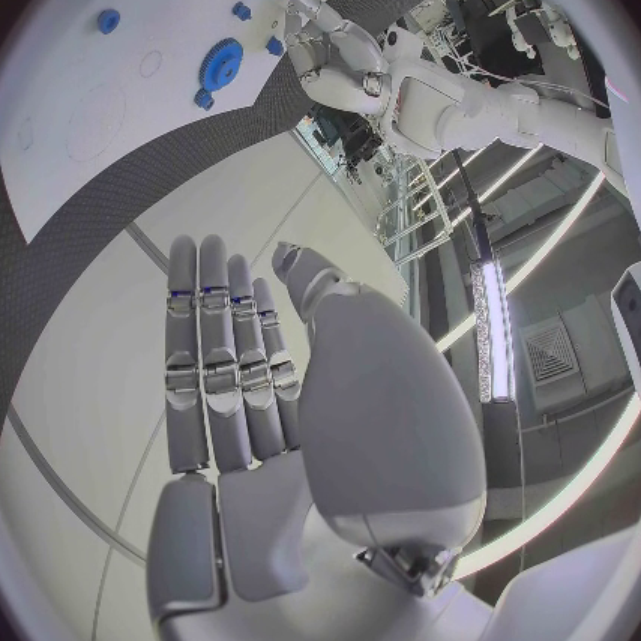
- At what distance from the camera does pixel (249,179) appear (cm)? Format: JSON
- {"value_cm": 113.9}
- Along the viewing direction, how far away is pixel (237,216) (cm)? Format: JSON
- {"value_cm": 112.7}
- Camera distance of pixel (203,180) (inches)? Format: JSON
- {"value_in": 38.5}
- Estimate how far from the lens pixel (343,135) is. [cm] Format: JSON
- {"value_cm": 156.9}
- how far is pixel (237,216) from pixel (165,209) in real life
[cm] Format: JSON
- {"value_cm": 43.0}
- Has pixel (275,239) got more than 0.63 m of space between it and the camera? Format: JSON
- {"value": true}
